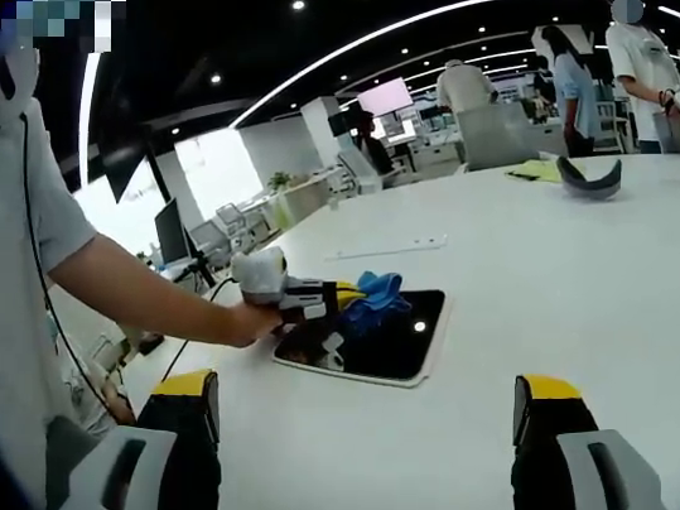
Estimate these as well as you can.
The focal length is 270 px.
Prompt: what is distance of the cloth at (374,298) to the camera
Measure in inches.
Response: Looks like 15.1in.

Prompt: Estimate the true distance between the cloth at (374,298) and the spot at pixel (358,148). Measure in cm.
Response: That's roughly 202.0cm.

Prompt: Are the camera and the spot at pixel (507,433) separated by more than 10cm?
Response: yes

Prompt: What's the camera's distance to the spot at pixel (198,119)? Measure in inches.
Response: The spot at pixel (198,119) sits about 156.4in away.

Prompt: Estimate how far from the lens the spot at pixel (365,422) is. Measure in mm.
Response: It's roughly 219mm from the lens.

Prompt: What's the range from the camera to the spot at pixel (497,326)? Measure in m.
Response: 0.253m.

